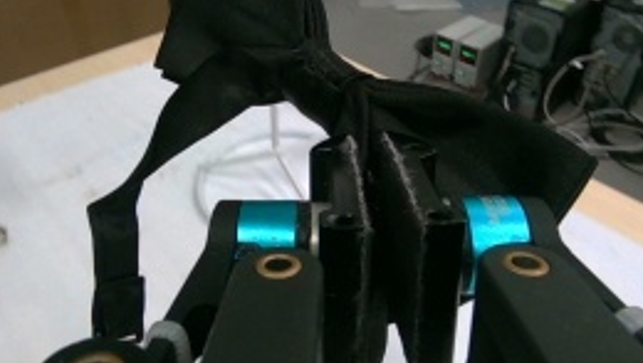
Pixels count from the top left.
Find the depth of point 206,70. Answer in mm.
around 129 millimetres
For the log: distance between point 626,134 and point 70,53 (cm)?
around 188.1 centimetres
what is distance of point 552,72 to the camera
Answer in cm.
around 157.5 centimetres
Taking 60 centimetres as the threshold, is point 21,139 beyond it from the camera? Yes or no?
no
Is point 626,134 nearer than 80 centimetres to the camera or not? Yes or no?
no
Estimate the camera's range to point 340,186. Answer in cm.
around 9.2 centimetres
